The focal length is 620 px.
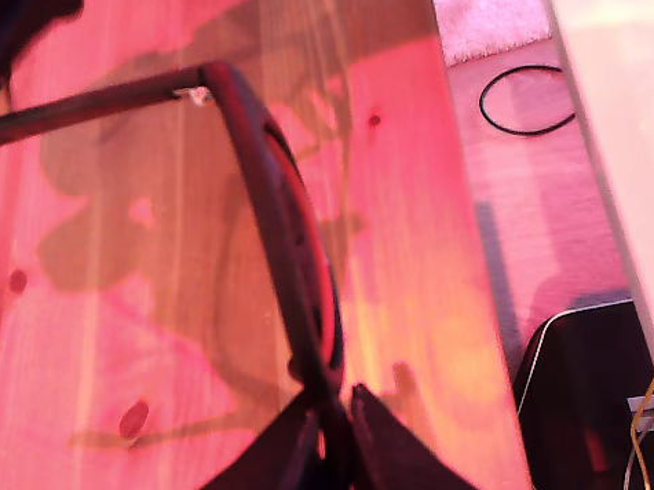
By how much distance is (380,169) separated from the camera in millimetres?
267

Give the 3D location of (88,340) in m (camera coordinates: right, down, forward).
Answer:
(-0.106, 0.043, 0.274)

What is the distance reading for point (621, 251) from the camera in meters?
0.221

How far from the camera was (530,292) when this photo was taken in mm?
892

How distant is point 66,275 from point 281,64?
14.5 cm

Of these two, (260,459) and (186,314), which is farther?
(186,314)

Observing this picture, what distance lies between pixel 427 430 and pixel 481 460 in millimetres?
20

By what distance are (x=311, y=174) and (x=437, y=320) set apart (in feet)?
0.288

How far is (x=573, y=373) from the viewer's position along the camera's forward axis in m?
0.790

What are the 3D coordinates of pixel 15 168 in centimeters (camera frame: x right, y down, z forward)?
(-16.6, -4.1, 33.3)

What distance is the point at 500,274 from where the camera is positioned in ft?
2.998

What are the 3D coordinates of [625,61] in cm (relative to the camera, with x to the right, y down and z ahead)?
(11.3, -6.9, 24.2)

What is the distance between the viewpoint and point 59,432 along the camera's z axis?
25.9cm

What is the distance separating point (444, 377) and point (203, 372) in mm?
97

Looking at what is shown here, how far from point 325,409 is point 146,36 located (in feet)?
0.955

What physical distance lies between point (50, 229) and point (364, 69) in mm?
172

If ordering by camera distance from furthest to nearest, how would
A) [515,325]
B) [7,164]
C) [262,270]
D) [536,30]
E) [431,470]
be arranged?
[536,30] > [515,325] > [7,164] > [262,270] > [431,470]

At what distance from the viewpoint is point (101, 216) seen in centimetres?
30.2

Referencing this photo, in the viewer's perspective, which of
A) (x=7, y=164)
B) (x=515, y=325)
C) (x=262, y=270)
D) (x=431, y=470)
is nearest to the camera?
(x=431, y=470)

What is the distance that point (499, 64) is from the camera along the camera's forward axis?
3.453ft

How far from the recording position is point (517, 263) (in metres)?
0.914

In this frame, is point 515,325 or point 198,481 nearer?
point 198,481

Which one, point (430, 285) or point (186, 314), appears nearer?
point (430, 285)
